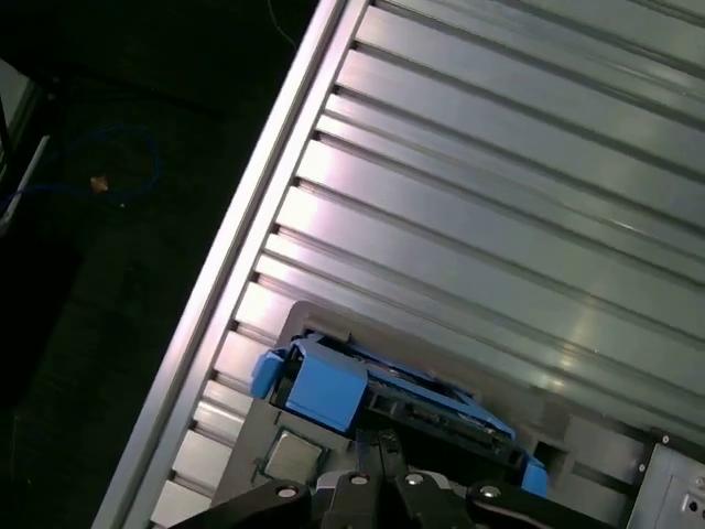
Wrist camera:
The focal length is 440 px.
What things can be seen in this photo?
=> There is a slotted metal table, a blue and black device on a grey base, black gripper parts, a grey box at the right edge, and a blue cable on the dark floor.
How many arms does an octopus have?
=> An octopus has eight arms.
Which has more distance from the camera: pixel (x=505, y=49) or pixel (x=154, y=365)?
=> Pixel (x=154, y=365).
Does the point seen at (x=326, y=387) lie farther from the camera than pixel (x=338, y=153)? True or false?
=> False.
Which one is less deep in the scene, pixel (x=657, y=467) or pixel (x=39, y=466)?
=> Pixel (x=657, y=467).
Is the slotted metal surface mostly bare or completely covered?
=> It is mostly bare, with a few items along the bottom of the view.
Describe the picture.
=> A camera looks down past a black gripper at a blue and black device in a grey holder on a slotted metal surface, with a dark floor to the left.
